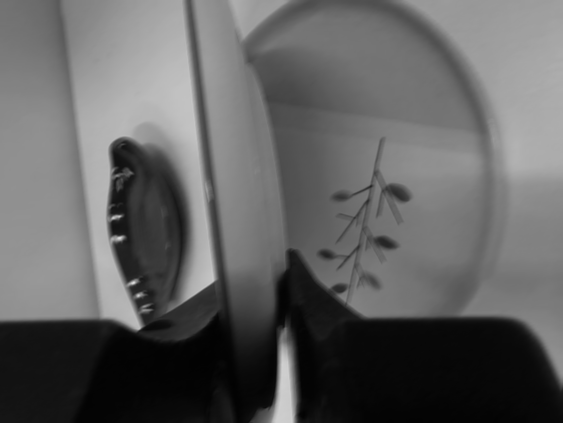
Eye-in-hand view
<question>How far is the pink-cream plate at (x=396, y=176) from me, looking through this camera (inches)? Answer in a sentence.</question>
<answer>The pink-cream plate at (x=396, y=176) sits 6.4 inches from the camera.</answer>
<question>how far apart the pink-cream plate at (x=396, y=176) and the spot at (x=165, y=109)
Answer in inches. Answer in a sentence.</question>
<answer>A string stretched from the pink-cream plate at (x=396, y=176) to the spot at (x=165, y=109) would measure 9.8 inches.</answer>
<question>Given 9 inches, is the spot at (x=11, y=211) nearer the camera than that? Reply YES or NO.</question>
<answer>NO</answer>
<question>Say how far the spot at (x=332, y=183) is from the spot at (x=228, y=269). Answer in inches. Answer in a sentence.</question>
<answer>The 3D distance between the spot at (x=332, y=183) and the spot at (x=228, y=269) comes to 4.7 inches.</answer>
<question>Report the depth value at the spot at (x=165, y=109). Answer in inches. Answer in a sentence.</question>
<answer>The spot at (x=165, y=109) has a depth from the camera of 13.0 inches.</answer>
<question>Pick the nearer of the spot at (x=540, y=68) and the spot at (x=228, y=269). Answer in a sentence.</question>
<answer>Between the spot at (x=540, y=68) and the spot at (x=228, y=269), the one closer to the camera is the spot at (x=228, y=269).</answer>
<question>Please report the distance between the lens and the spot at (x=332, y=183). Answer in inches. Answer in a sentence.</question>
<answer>The z-distance from the camera to the spot at (x=332, y=183) is 7.4 inches.</answer>
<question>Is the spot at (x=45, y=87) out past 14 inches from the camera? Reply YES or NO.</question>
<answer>YES</answer>
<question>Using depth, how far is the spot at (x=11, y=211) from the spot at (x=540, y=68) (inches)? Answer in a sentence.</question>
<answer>As the crow flies, the spot at (x=11, y=211) to the spot at (x=540, y=68) is 25.8 inches.</answer>
